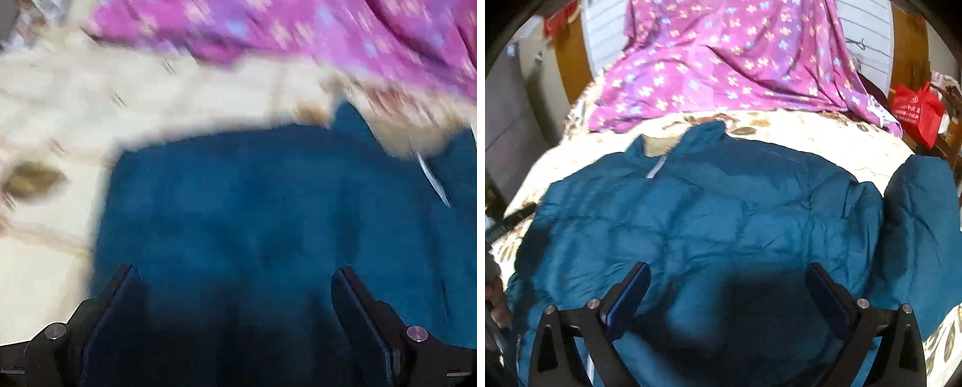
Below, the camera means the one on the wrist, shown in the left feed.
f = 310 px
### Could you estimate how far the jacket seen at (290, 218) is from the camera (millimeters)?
182 millimeters

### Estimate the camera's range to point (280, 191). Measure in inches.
7.7 inches

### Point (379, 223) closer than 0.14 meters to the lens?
no

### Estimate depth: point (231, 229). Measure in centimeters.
17.2 centimeters

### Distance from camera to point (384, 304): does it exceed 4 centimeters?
yes

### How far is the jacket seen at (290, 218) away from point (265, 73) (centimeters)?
30.7 centimeters

